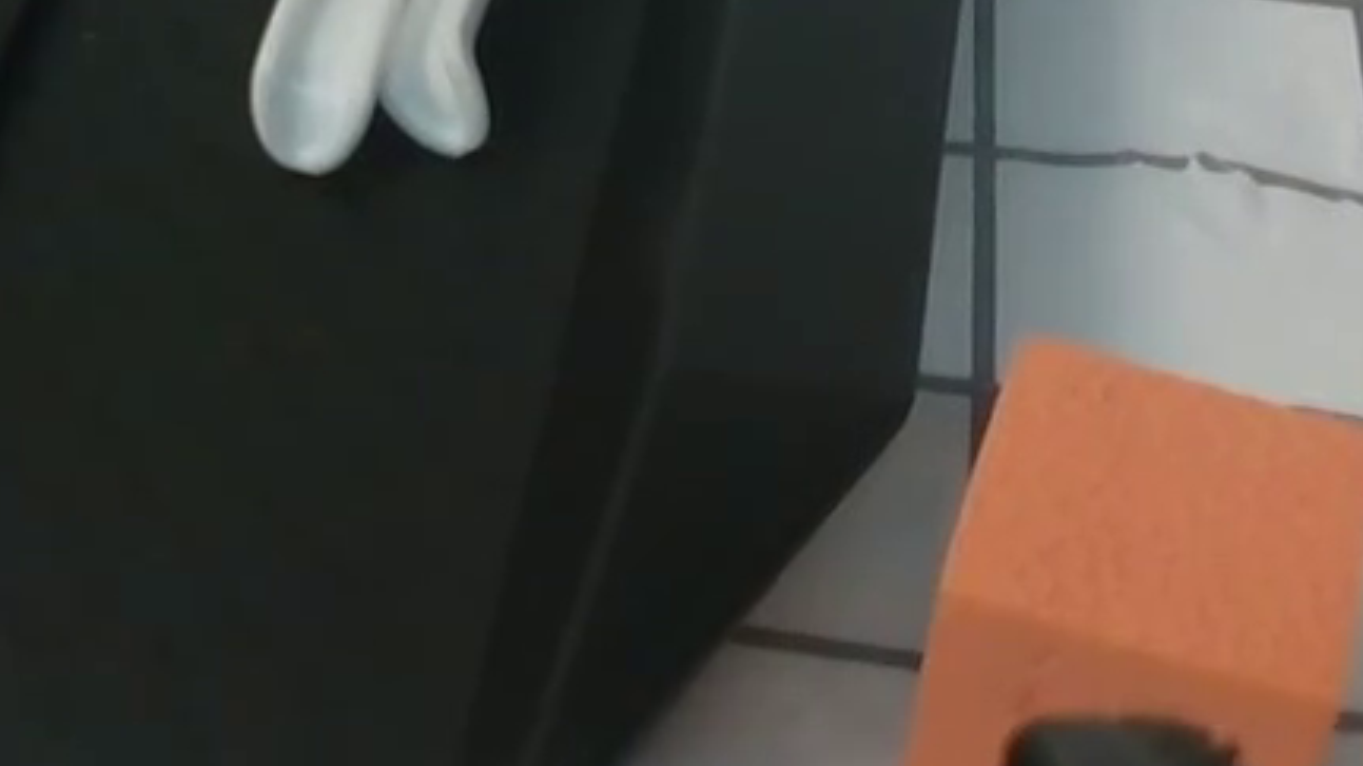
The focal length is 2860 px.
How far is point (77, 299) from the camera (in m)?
0.323
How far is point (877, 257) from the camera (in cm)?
27.2
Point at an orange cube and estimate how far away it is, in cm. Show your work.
Pixel: (1155, 574)
Endpoints: (941, 582), (1349, 672)
Size in pixels = √((1349 - 941)² + (672 - 582)²) = 418 px
True size ≈ 3.1 cm
Depth = focal length · true size / size in pixels = 2860 · 3.1 / 418 = 21.2 cm
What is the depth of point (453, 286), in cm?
32.0
